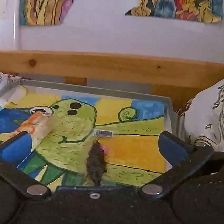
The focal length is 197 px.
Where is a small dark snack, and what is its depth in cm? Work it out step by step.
Pixel: (97, 164)
Edges: (86, 164), (106, 162)
Size in the image = sqrt((106 - 86)^2 + (164 - 162)^2) = 20 px
Physical size ≈ 2.7 cm
Depth = focal length * physical size / size in the image = 197 * 2.7 / 20 = 26.6 cm
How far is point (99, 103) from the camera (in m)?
0.404
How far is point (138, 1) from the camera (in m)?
0.421
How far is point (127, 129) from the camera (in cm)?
33.5
